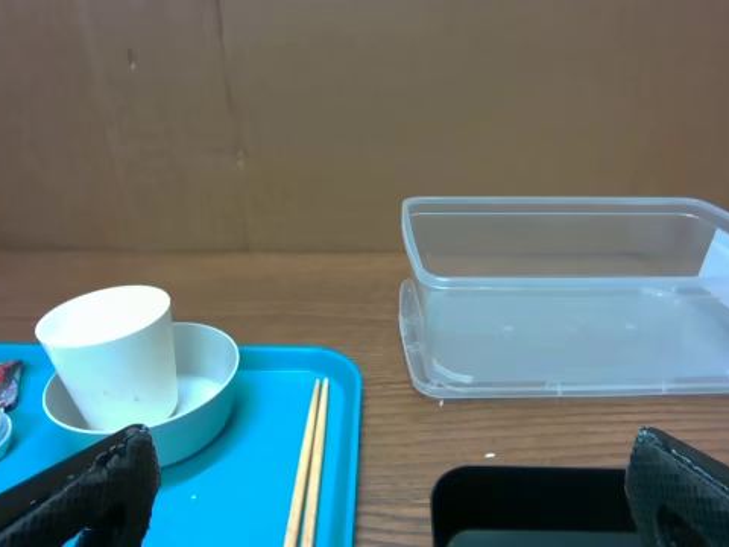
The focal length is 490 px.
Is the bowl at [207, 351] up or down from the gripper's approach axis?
Down.
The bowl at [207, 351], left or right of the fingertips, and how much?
5.6 inches to the left.
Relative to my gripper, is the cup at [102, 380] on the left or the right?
Left.
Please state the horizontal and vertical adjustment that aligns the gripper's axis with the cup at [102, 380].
6.9 inches to the left, then 4.4 inches down.
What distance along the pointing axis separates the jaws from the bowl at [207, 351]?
Around 9.7 inches.
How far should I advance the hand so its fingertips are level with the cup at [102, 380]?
Around 6.6 inches.
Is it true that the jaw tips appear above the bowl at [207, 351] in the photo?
No.
